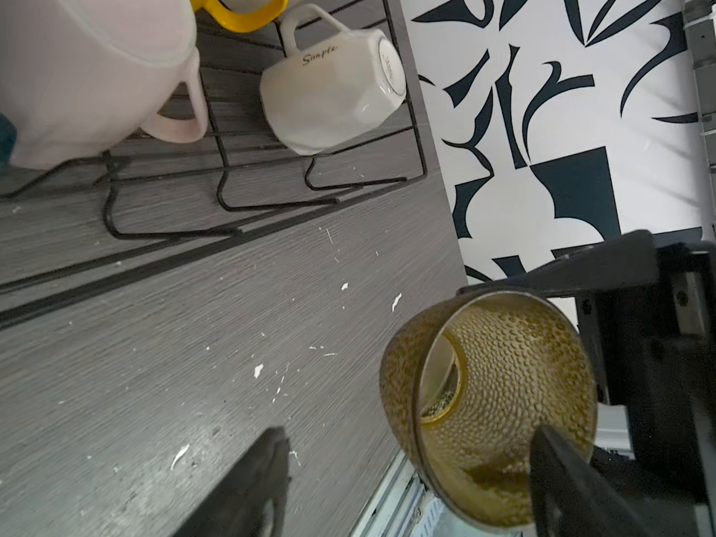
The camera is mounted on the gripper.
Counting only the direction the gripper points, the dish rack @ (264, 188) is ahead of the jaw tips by 0.27 m.
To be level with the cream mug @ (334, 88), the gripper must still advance 0.26 m.
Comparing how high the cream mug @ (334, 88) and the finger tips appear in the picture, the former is higher.
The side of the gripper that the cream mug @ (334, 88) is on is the left.
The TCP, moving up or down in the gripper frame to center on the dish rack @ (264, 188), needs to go 0.03 m down.
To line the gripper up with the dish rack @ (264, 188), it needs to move 0.13 m to the left.
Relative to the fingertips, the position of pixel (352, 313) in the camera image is higher.
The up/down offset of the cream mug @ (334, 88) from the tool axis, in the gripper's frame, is 0.05 m up.
